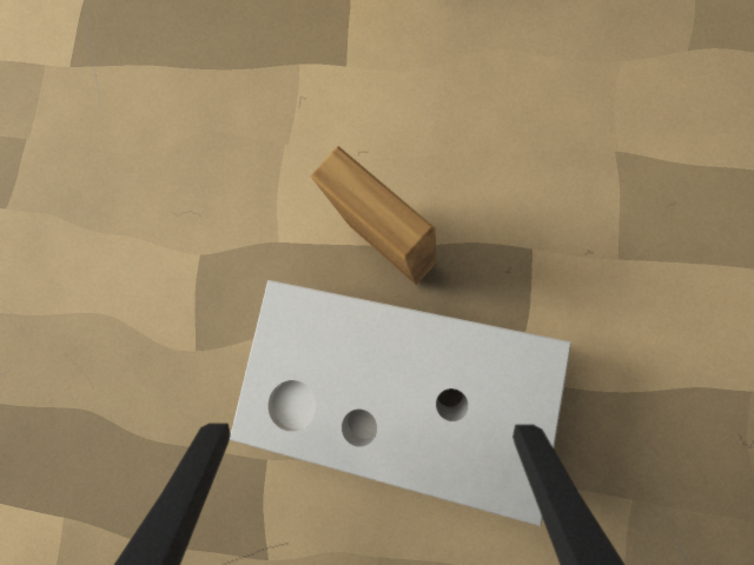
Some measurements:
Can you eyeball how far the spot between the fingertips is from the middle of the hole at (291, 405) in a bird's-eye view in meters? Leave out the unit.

0.03

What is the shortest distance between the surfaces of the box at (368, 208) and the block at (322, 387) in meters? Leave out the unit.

0.01

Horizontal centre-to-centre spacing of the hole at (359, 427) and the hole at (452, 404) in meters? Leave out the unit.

0.03

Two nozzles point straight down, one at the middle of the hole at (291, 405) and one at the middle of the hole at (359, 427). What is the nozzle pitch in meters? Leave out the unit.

0.02

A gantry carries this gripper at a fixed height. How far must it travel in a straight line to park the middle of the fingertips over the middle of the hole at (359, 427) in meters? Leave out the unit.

0.01

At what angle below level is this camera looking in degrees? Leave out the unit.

79

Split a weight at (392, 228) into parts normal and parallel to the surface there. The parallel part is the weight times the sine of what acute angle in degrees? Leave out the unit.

0

